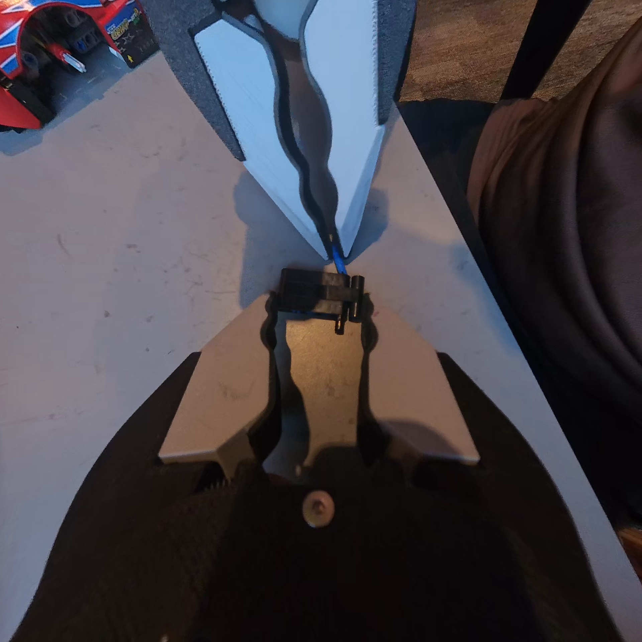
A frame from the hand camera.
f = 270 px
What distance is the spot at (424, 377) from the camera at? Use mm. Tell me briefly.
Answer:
From the viewpoint of this photo, the spot at (424, 377) is 83 mm away.
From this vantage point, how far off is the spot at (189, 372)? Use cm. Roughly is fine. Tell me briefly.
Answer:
From the viewpoint of this photo, the spot at (189, 372) is 8 cm away.
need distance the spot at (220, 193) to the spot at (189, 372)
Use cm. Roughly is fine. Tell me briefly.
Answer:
From the spot at (220, 193) to the spot at (189, 372) it is 13 cm.
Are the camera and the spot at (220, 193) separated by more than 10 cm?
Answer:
Yes.
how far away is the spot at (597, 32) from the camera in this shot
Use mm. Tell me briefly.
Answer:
Measured from the camera, the spot at (597, 32) is 1103 mm away.
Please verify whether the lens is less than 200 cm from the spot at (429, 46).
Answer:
Yes.
